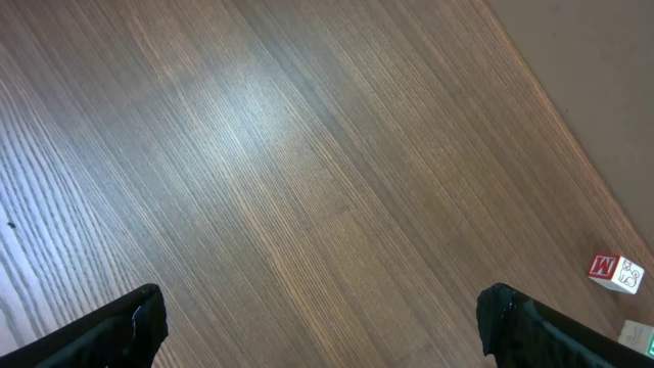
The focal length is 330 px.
Prompt: How far is the cube at pixel [614, 271] displaced sideways from the gripper fingers, in mm? Reply in plain English.
Response: The left/right gap between the gripper fingers and the cube at pixel [614, 271] measures 306 millimeters to the right.

Prompt: how far forward along the approach axis is the cube at pixel [614, 271] relative to the finger tips
Answer in mm. Reply in plain English.
Response: Along the gripper's pointing direction, the cube at pixel [614, 271] lies ahead of the fingertips by 203 millimeters.

